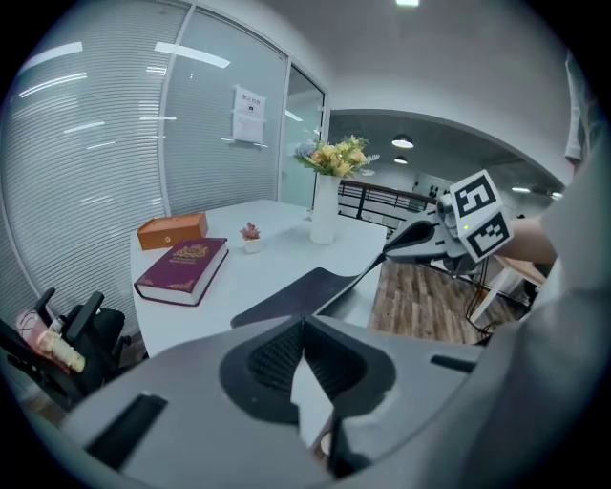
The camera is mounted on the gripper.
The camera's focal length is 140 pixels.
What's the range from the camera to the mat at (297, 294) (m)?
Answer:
roughly 0.290 meters
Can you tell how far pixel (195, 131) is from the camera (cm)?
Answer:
roughly 68.7 centimeters
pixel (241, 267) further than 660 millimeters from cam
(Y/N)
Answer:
N
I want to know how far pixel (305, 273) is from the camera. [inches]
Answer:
roughly 14.2 inches
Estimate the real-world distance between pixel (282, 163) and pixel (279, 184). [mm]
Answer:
roughly 237 millimeters
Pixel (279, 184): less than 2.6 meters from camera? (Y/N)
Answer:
Y
